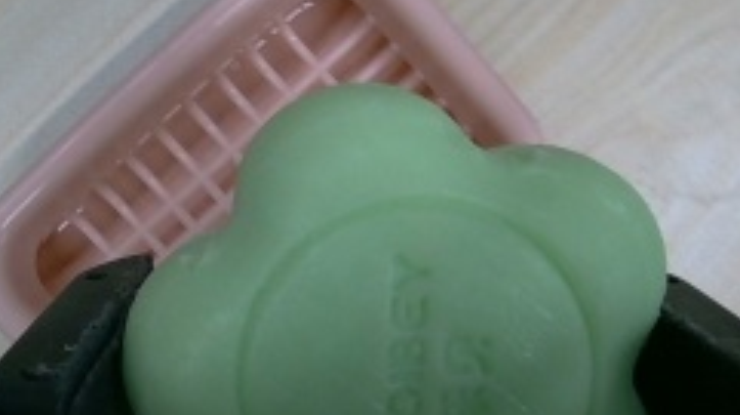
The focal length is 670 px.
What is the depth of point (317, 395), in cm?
7.3
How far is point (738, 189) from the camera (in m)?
0.188
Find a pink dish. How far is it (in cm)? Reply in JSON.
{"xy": [170, 152], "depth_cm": 16.3}
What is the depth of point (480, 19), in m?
0.181
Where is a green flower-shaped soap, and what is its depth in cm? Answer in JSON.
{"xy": [397, 367], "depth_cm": 7.3}
